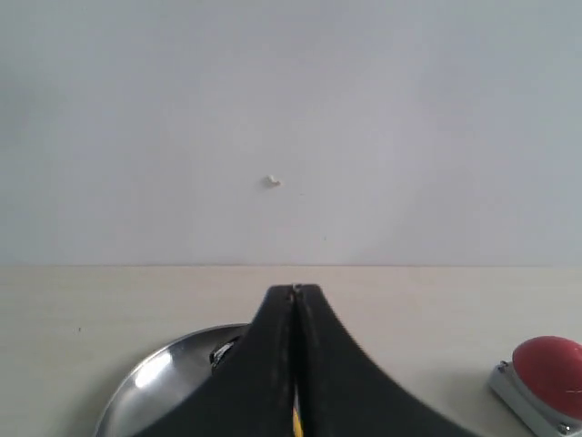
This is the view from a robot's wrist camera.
Query: What's the distance to the surface at [214, 48] from the camera position? (in mm)
Result: Approximately 472 millimetres.
Query: What's the distance to the surface at [142, 27] from the camera position? (in mm)
Result: Approximately 447 millimetres.
Query: What's the distance to the surface at [331, 391] from the camera position? (in mm)
Result: Approximately 70 millimetres.
